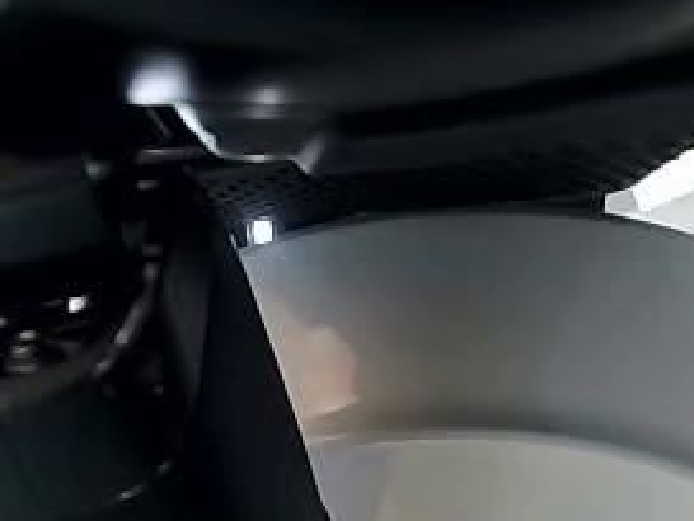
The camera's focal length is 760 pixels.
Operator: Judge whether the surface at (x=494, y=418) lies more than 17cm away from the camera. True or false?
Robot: false
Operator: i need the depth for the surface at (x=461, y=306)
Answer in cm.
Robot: 11.3cm
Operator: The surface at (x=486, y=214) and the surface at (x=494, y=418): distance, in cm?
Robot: 3.1cm
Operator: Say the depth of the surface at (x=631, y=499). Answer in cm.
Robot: 10.8cm
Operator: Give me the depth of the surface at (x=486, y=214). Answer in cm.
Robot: 11.8cm
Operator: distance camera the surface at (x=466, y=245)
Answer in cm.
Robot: 11.6cm
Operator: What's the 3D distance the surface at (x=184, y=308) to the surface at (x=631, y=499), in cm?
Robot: 8.2cm
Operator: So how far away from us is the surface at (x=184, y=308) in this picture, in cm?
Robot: 5.4cm
